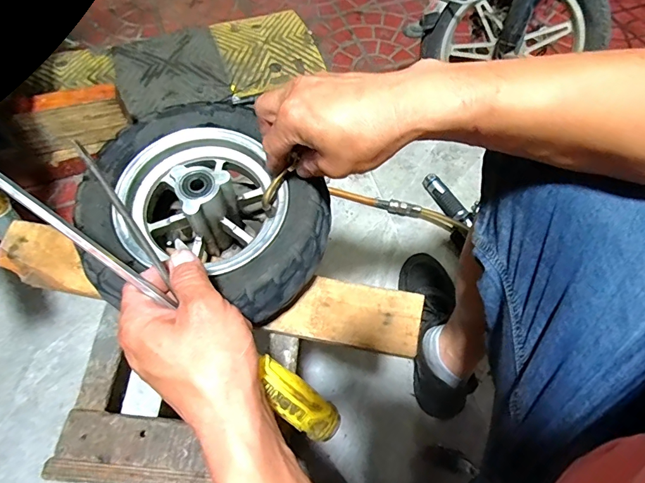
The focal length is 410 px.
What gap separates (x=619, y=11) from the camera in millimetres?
1196

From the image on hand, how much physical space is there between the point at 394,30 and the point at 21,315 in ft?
3.64

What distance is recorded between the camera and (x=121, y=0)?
119.5cm

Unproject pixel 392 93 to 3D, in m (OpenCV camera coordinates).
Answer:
(0.050, -0.106, 0.293)

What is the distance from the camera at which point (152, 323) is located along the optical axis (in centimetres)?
26.5

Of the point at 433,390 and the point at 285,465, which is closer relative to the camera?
the point at 285,465

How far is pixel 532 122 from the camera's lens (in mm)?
282

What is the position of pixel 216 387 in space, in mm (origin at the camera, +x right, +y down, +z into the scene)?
(-63, 87, 245)

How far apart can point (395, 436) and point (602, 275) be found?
0.49 metres

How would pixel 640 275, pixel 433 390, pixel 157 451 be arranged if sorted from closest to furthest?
pixel 640 275 → pixel 157 451 → pixel 433 390

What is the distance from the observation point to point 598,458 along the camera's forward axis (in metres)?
0.33

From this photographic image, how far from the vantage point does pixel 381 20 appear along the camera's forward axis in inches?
45.44

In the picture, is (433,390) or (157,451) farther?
(433,390)

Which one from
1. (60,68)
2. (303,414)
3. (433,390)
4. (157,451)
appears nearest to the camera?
(303,414)

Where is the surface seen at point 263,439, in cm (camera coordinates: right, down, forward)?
(-3.5, 11.9, 24.5)

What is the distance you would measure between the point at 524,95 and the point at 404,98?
0.08 m

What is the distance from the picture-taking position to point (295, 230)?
0.38 m

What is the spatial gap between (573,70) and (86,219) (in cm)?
40.9

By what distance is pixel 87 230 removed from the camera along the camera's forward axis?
0.37 meters

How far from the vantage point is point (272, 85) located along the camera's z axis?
1012mm

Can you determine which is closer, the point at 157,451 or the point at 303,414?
the point at 303,414

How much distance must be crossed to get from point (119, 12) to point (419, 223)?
1.05 meters

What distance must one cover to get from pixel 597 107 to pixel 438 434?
0.60 metres
